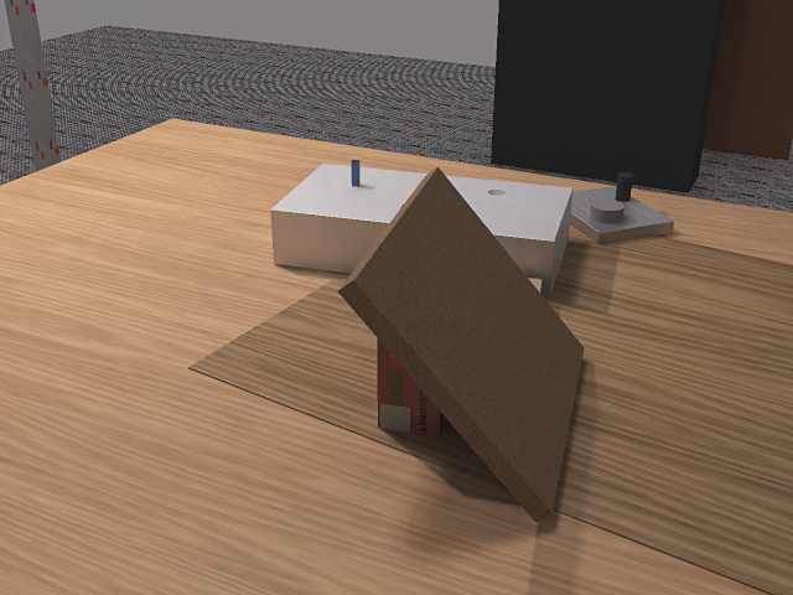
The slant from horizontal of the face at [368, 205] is 0°.
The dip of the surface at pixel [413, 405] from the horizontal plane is 90°.
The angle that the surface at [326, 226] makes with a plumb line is 0°.
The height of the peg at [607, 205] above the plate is 1.2 cm.
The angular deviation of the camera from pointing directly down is 63°.
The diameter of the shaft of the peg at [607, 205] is 2.8 cm.
